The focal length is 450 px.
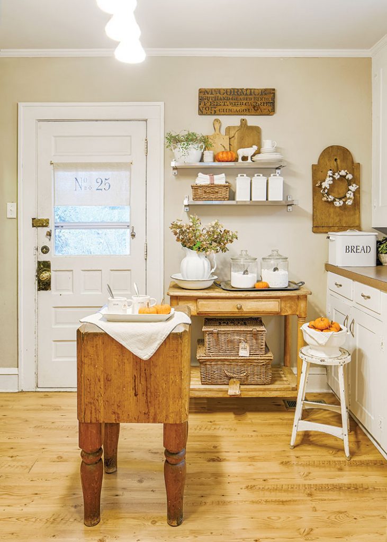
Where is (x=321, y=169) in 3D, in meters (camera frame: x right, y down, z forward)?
(0.97, -0.78, 3.46)

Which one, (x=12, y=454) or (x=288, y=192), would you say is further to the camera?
(x=288, y=192)

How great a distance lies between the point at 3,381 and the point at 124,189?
1.76 metres

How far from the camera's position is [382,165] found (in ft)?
10.9

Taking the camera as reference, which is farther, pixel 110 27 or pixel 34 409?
pixel 34 409

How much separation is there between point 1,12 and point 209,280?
83.8 inches

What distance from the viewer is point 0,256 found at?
11.5 feet

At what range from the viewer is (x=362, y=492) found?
2162mm

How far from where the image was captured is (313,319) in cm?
357

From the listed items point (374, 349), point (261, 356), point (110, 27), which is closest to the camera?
point (110, 27)

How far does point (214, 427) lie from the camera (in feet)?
9.53

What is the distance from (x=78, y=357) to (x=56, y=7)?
85.2 inches

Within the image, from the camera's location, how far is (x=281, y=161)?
333 cm

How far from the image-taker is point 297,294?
2.98 m

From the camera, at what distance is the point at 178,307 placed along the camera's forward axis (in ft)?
7.91

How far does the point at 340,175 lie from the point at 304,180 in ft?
0.89

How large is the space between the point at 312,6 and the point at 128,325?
2.25 m

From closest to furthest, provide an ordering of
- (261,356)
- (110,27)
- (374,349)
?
(110,27), (374,349), (261,356)

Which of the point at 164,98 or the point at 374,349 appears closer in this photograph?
the point at 374,349

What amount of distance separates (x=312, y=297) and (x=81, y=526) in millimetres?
2320

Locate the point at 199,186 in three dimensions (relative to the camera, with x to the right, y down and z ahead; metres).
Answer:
(0.05, -0.61, 3.29)

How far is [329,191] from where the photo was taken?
11.4 ft

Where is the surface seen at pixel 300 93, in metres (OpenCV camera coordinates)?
(0.81, -1.35, 3.46)
